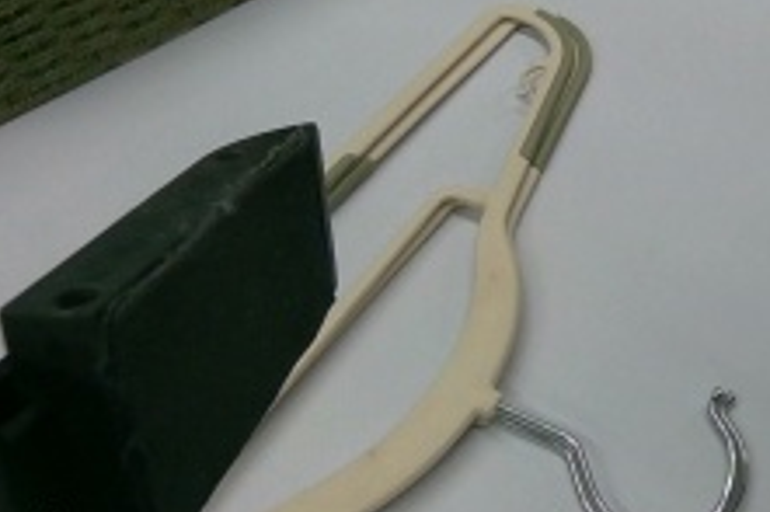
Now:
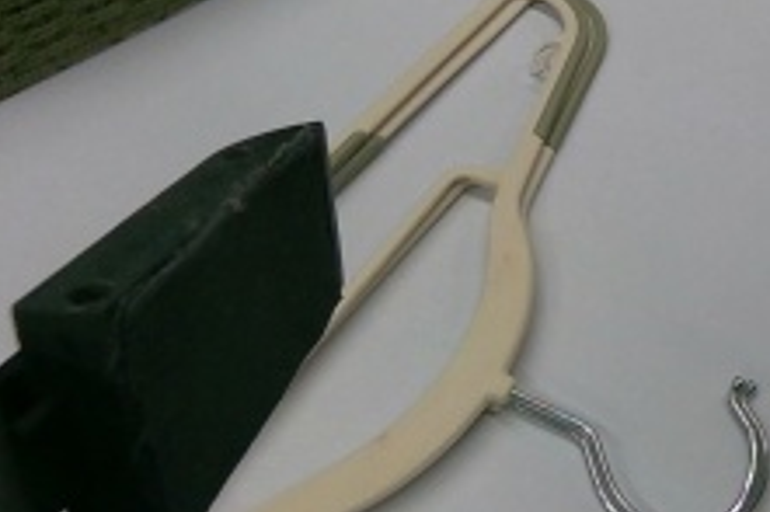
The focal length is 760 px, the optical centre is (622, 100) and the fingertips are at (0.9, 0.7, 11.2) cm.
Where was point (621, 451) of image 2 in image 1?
[604, 461]
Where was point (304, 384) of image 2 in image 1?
[294, 401]
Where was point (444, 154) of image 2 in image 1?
[432, 176]
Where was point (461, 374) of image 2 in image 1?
[449, 390]
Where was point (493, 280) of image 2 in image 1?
[480, 298]
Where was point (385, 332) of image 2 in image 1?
[373, 350]
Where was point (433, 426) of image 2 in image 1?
[422, 440]
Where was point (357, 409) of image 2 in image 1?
[346, 425]
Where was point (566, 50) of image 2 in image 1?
[552, 72]
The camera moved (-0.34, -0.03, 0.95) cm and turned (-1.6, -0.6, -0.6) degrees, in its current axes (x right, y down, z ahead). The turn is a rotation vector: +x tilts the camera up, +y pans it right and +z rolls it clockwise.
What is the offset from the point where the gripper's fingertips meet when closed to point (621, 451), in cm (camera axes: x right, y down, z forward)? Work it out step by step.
Match in image 1: (604, 461)
Lens distortion: small
Without the rotation = (604, 461) rotated by (1.6, 0.6, 0.6) degrees = (609, 435)
Shift in y = 435 - 451 = -16 px
Pixels from centre = 435 - 100 = 335 px
Depth = (focal length * move down - pixels from centre * move ahead) / shift = (760 * (-0.03) - 335 * 0.95) / (-16) = (-22.8 - 318.25) / (-16) = -341.05 / (-16) = 21.3 cm
Right of the camera = (x - centre x) * depth / focal length = (621 - 622) * 21.3 / 760 = 0.0 cm
Down from the camera = (y - centre y) * depth / focal length = (451 - 100) * 21.3 / 760 = 9.8 cm
From the fingertips = (right, down, depth) - fingertips = (0.0, 9.8, 21.3) - (0.9, 0.7, 11.2) = (-0.9, 9.1, 10.1) cm
Between the fingers? no
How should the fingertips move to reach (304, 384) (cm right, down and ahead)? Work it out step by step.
Match in image 1: (294, 401)
Lens distortion: small
Without the rotation = (294, 401) rotated by (1.6, 0.6, 0.6) degrees = (304, 372)
Shift in y = 372 - 384 = -12 px
Pixels from centre = 372 - 100 = 272 px
Depth = (focal length * move down - pixels from centre * move ahead) / shift = (760 * (-0.03) - 272 * 0.95) / (-12) = (-22.8 - 258.4) / (-12) = -281.2 / (-12) = 23.4 cm
Right of the camera = (x - centre x) * depth / focal length = (304 - 622) * 23.4 / 760 = -9.8 cm
Down from the camera = (y - centre y) * depth / focal length = (384 - 100) * 23.4 / 760 = 8.7 cm
From the fingertips = (right, down, depth) - fingertips = (-9.8, 8.7, 23.4) - (0.9, 0.7, 11.2) = (-10.7, 8.0, 12.2) cm
Between the fingers? no
